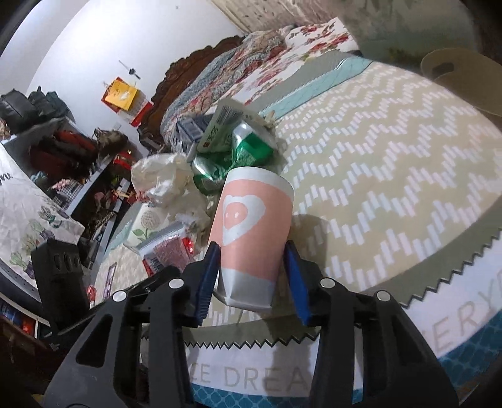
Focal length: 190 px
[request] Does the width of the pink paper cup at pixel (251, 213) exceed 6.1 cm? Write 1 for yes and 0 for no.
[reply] 0
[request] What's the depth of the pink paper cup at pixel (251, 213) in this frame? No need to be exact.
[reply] It's 4 in away.
